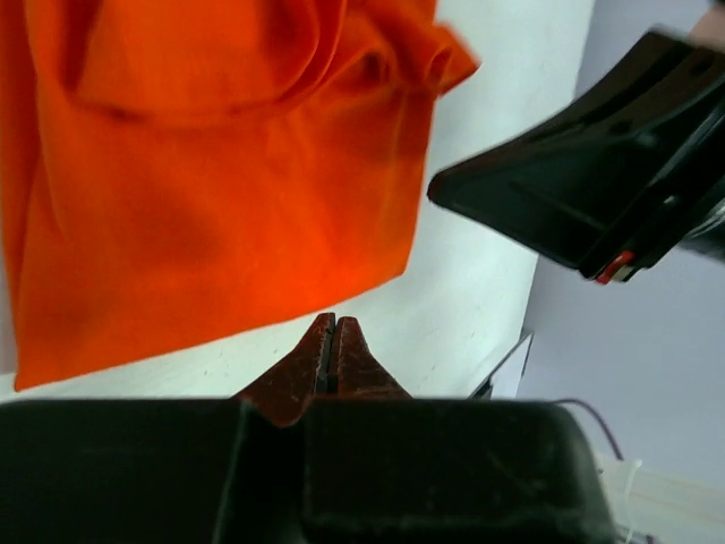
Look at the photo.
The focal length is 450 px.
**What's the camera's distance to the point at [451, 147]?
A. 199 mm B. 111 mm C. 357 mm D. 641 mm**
C

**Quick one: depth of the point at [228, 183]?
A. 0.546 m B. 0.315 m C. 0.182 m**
C

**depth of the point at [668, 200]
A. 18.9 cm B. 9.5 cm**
A

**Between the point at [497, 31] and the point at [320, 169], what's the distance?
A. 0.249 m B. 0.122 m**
A

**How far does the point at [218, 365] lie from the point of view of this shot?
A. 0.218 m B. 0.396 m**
A

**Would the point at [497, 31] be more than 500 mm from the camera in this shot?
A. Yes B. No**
B

